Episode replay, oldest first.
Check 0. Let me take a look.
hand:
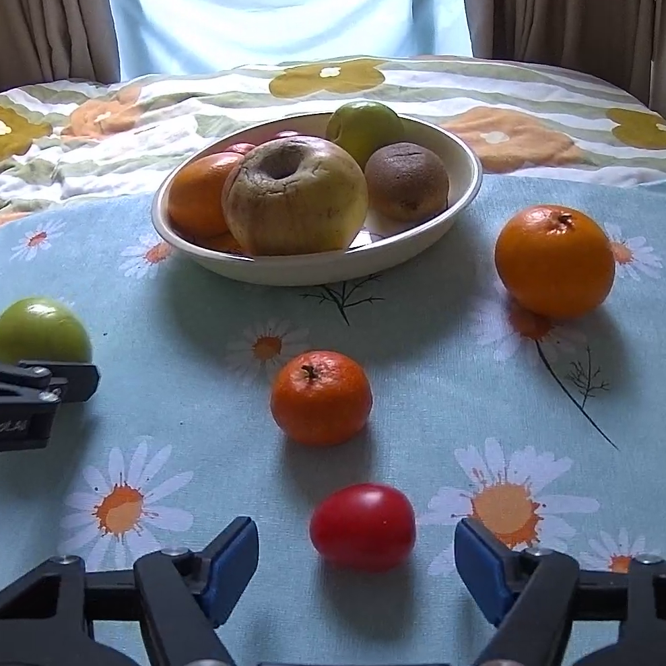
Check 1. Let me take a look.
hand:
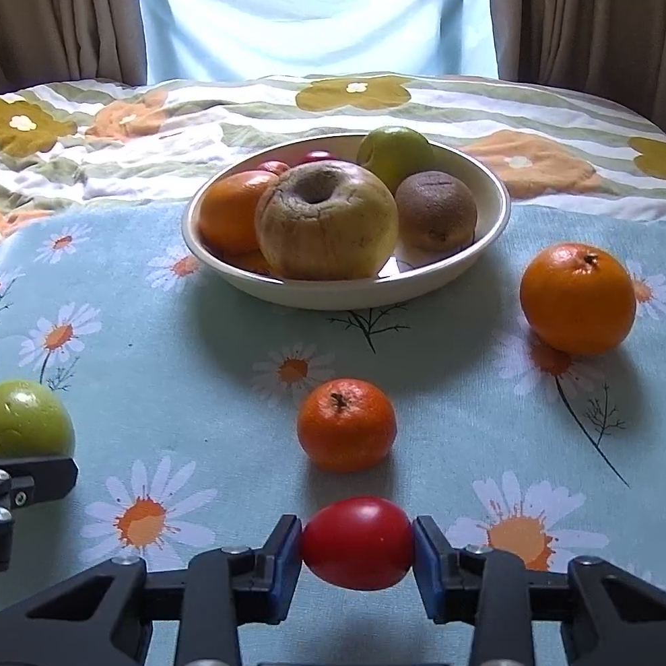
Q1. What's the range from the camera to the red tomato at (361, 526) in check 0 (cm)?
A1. 15.6

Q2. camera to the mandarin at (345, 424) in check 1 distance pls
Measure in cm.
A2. 18.8

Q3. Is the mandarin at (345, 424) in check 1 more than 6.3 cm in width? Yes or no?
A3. no

